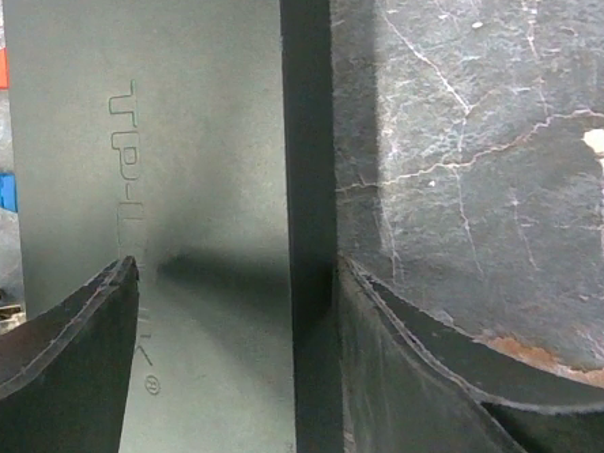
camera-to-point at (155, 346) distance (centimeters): 15.4
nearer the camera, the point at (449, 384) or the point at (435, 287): point at (449, 384)
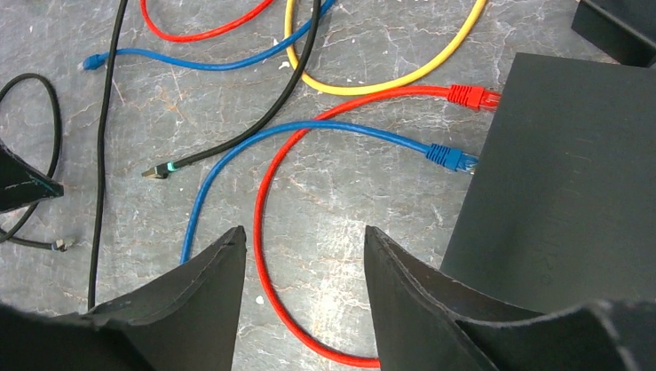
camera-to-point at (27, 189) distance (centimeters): 37.7
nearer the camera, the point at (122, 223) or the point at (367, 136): point at (367, 136)
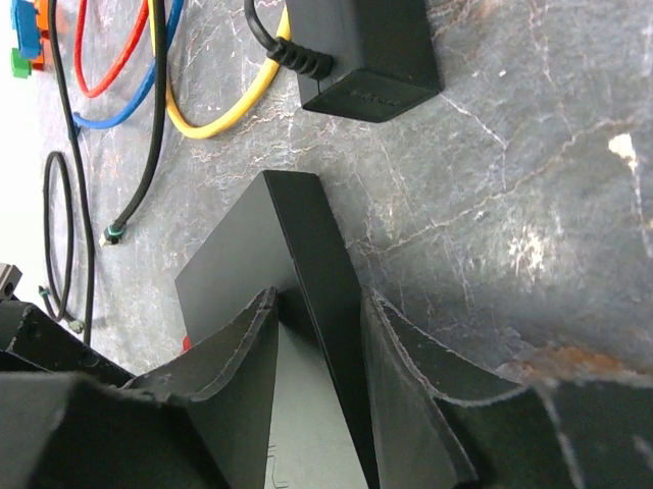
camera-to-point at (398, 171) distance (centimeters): 14.1
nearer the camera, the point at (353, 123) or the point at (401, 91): point at (401, 91)
